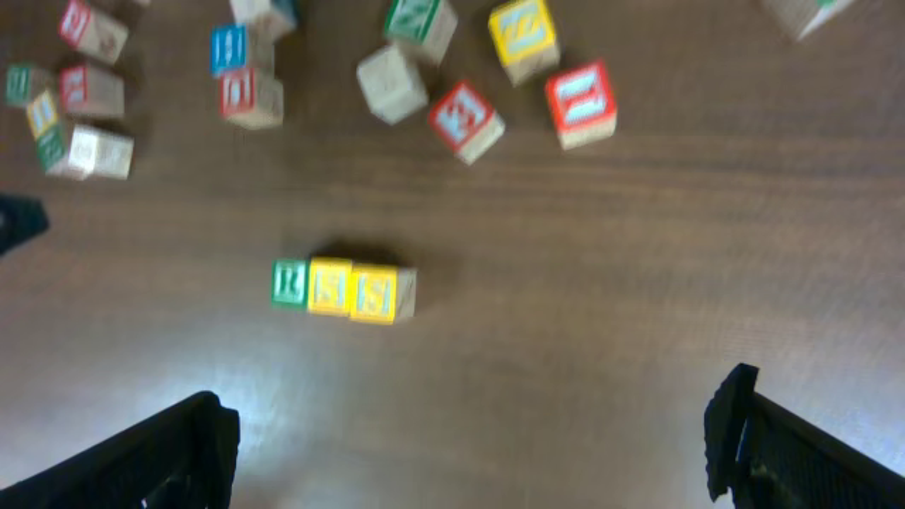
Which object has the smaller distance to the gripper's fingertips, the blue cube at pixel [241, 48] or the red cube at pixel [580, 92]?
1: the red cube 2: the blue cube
1
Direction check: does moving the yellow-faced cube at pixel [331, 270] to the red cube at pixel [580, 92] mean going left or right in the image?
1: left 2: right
2
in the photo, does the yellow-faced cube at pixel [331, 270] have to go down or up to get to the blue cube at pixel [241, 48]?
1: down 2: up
2
